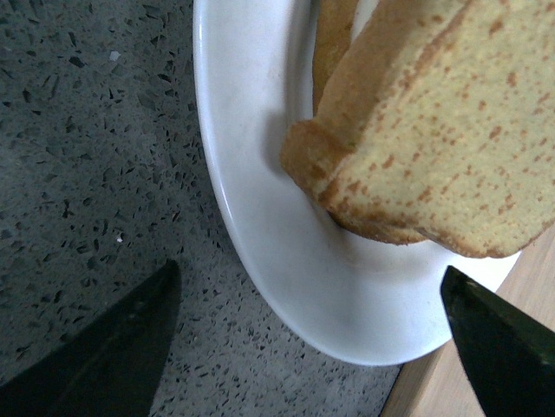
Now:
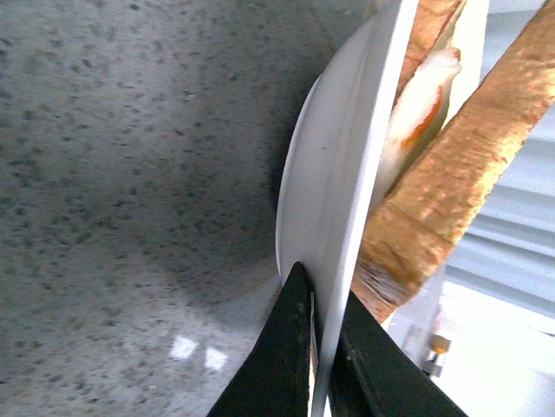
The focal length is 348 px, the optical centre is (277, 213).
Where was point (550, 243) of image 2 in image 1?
out of view
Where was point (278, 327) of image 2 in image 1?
on the gripper
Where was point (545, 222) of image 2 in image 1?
out of view
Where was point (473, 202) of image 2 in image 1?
moved
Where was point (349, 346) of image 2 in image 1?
on the gripper
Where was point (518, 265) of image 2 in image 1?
out of view
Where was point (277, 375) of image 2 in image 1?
on the gripper
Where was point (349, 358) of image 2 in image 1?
on the gripper
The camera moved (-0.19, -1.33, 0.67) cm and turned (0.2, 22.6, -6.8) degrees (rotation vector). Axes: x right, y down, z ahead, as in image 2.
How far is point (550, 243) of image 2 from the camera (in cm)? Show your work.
In image 1: out of view, so can't triangulate
Depth by eye ≈ 87.0 cm
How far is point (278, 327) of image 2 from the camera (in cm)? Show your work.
In image 1: it moves with the camera, so can't triangulate
Depth by eye ≈ 7.1 cm
